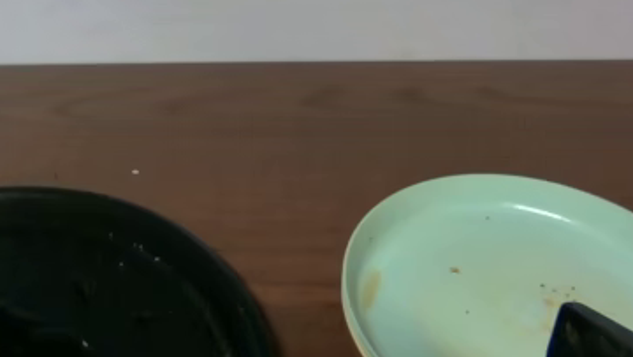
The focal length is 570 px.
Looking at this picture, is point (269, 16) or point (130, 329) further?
point (269, 16)

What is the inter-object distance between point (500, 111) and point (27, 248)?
1.351 ft

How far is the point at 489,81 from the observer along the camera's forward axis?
1.947ft

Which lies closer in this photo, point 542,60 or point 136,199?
point 136,199

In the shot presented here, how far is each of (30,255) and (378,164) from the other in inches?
10.27

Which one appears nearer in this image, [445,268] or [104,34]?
[445,268]

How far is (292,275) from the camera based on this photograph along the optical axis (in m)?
0.35

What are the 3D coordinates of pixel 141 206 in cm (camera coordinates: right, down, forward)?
(-12.6, 2.0, 40.3)

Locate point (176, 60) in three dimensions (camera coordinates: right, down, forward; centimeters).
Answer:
(-15.5, -13.0, 61.3)

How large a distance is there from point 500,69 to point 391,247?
0.35 meters

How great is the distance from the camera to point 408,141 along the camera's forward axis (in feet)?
1.61

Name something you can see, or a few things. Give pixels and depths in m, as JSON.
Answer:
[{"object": "round tray", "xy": [90, 305], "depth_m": 0.321}, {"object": "plates", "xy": [530, 294], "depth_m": 0.336}]

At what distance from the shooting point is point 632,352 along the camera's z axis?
0.08 m

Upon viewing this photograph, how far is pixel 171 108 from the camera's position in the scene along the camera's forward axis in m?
0.53

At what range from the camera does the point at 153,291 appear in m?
0.33

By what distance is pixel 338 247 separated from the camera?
1.227 feet

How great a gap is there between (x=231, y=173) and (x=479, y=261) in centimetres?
19.3

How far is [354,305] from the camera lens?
305mm
